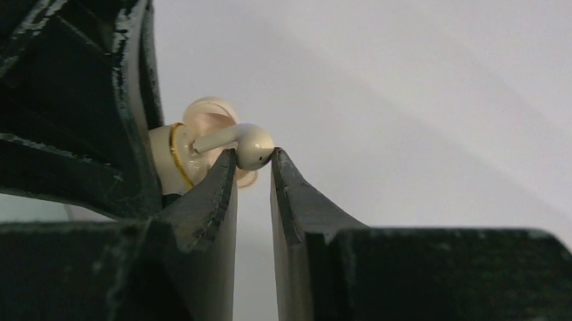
How far laterally do the gripper fingers have to travel to be aligned with the cream earbud located at <249, 143>, in m? Answer in JSON. Count right as positive.
Answer:
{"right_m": -0.002}
